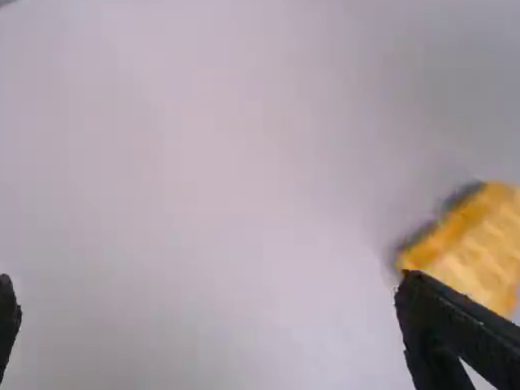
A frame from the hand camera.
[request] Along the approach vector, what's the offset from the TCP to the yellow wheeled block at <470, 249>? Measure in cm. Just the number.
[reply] 11
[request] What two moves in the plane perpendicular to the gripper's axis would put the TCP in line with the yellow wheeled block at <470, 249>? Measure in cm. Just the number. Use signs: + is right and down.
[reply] 15, 8
